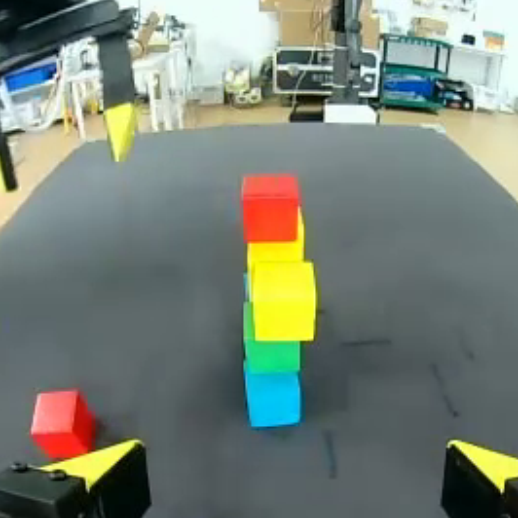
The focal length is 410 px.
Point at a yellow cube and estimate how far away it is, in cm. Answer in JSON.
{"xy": [283, 287], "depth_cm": 20.1}
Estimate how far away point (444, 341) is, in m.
0.297
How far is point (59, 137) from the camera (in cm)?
307.2
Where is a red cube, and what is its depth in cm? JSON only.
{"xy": [269, 195], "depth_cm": 21.4}
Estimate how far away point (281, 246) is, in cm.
22.8
